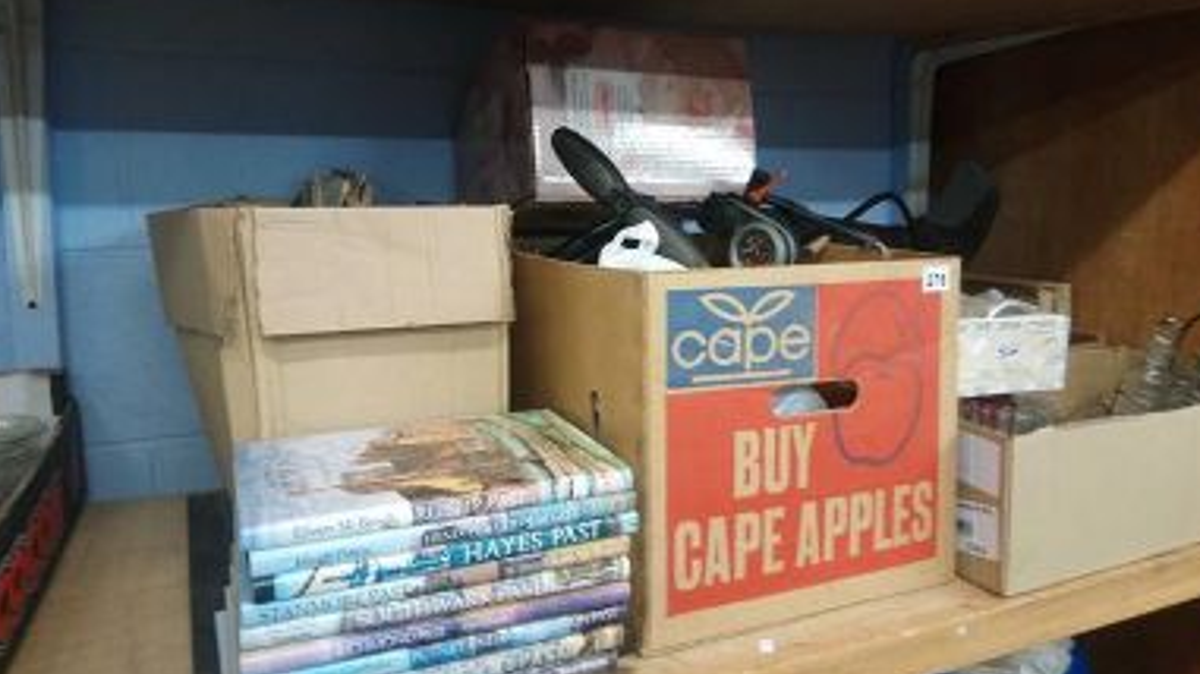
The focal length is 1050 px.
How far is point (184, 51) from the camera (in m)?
1.049
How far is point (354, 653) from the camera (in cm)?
62.4
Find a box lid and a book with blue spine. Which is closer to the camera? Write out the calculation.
Box lid: pixel (332, 269), depth ≈ 74.6 cm
Book with blue spine: pixel (414, 477), depth ≈ 67.7 cm
Depths: 67.7 < 74.6
Closer to the camera: book with blue spine
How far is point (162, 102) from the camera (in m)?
1.045
